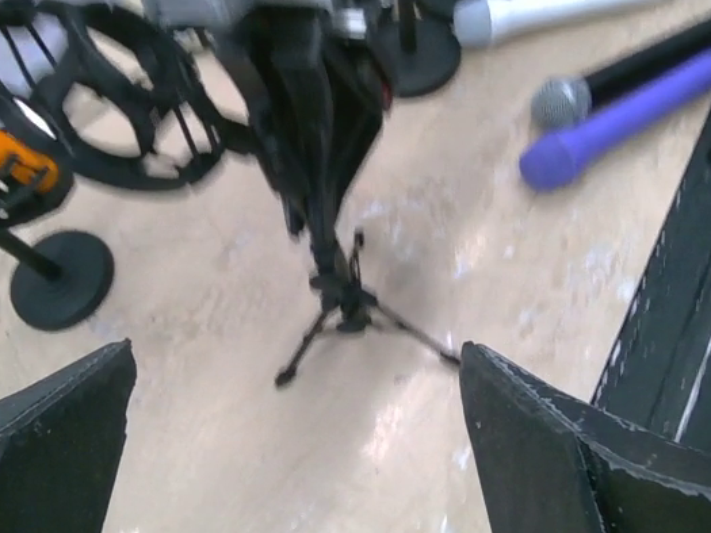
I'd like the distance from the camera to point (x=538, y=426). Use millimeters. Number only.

97

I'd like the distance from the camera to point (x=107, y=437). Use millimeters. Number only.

126

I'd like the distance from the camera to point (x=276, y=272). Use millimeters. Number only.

556

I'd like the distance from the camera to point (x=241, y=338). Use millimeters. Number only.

533

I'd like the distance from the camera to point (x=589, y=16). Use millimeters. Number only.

628

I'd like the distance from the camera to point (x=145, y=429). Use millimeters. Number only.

511

